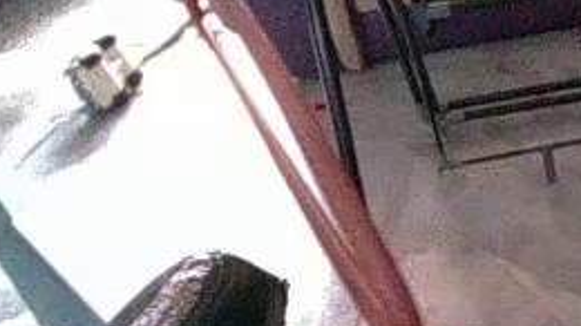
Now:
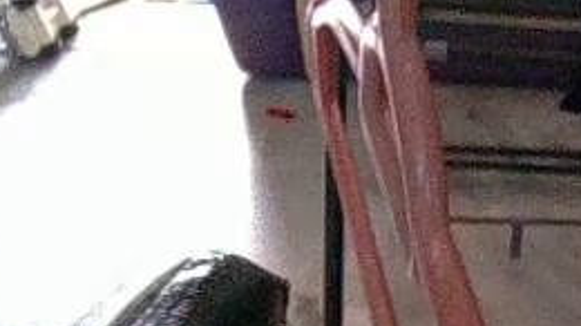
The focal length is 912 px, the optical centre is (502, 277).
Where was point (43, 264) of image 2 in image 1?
[144, 274]
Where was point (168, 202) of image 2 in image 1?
[240, 201]
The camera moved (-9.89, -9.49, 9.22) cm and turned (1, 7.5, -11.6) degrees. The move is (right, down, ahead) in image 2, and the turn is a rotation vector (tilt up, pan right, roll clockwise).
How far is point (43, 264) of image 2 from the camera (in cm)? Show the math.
Match in image 1: (144, 274)
Lens distortion: small
With the camera's turn undone = (144, 274) rotated by (-1, -7.5, 11.6) degrees = (6, 201)
Disparity in y = 201 - 264 = -63 px
Pixels from centre = 201 - 277 = -76 px
Depth = (focal length * move down - pixels from centre * move ahead) / disparity = (912 * (-9.49) - (-76) * 9.22) / (-63) = (-8654.88 - (-700.72)) / (-63) = -7954.16 / (-63) = 126.3 cm
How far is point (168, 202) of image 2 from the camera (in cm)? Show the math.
Match in image 1: (240, 201)
Lens distortion: small
With the camera's turn undone = (240, 201) rotated by (-1, -7.5, 11.6) degrees = (127, 148)
Disparity in y = 148 - 202 = -54 px
Pixels from centre = 148 - 277 = -129 px
Depth = (focal length * move down - pixels from centre * move ahead) / disparity = (912 * (-9.49) - (-129) * 9.22) / (-54) = (-8654.88 - (-1189.38)) / (-54) = -7465.5 / (-54) = 138.2 cm
